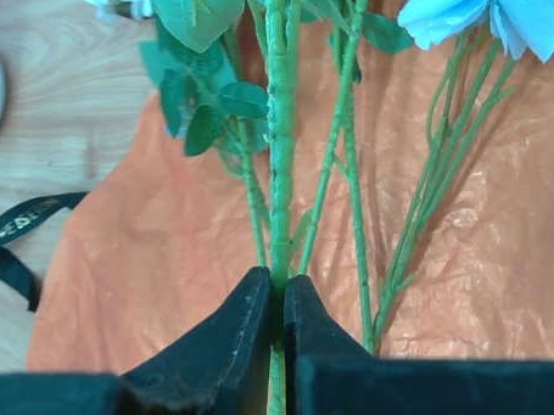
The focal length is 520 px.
Q: What's the distance to pixel (435, 170) from the camera position? Roughly is fine. Don't use digits.
A: Twenty-four centimetres.
Q: Give me the range from the camera to pixel (530, 37). Roughly is fine. Don't use digits.
A: Eighteen centimetres.
Q: What's the z-distance of pixel (391, 117) from the camera? Roughly is fine. Don't use digits.
A: Twenty-six centimetres.
